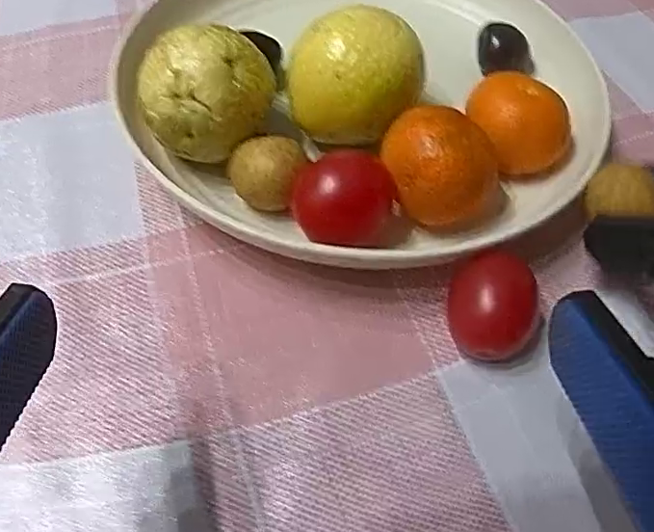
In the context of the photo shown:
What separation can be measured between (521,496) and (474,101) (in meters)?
0.134

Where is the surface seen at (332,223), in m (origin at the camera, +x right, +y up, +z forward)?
(0.002, 0.012, 0.172)

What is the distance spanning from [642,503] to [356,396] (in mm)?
98

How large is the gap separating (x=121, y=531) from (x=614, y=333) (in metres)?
0.125

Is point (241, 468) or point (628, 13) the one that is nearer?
point (241, 468)

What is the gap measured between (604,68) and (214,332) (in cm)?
22.6

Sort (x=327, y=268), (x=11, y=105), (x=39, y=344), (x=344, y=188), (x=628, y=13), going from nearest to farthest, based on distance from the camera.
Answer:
(x=39, y=344) < (x=344, y=188) < (x=327, y=268) < (x=11, y=105) < (x=628, y=13)

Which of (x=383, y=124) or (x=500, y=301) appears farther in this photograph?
(x=383, y=124)

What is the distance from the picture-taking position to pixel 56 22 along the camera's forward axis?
26.8cm

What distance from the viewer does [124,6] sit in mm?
278

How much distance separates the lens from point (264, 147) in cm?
18.2

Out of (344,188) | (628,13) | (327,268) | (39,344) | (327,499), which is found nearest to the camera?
(39,344)

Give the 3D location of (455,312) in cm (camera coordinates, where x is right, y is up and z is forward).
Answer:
(3.5, -1.4, 16.1)

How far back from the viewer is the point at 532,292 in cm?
16.4

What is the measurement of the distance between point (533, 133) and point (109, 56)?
19.1 cm

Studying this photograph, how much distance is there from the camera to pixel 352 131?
0.639ft

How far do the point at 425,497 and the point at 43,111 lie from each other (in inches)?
8.23

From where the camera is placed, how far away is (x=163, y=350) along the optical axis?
17.2 centimetres

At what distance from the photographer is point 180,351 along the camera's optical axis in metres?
0.172

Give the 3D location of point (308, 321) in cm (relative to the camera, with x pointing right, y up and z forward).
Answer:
(-0.5, -1.7, 18.1)

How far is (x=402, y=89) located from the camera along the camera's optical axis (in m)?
0.189

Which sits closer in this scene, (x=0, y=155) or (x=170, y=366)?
(x=170, y=366)

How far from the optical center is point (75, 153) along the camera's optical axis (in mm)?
215
